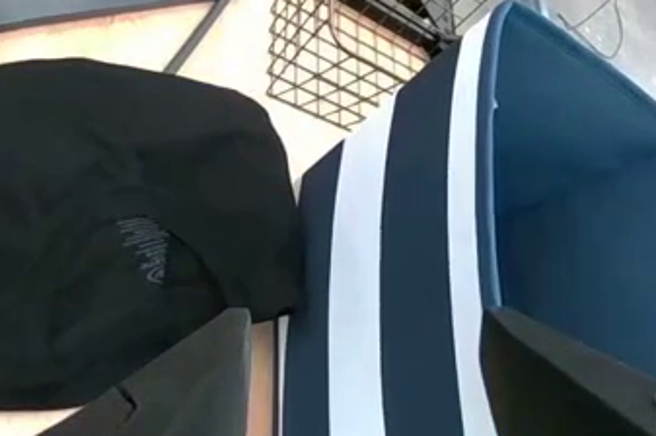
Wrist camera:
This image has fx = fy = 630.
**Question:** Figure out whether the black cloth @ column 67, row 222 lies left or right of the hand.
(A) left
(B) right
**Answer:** A

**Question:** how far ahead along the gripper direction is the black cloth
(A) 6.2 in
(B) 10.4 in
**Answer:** B

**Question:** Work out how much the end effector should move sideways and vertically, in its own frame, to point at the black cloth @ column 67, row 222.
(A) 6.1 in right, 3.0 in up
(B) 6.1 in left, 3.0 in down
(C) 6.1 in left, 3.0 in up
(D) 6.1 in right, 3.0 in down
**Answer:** B

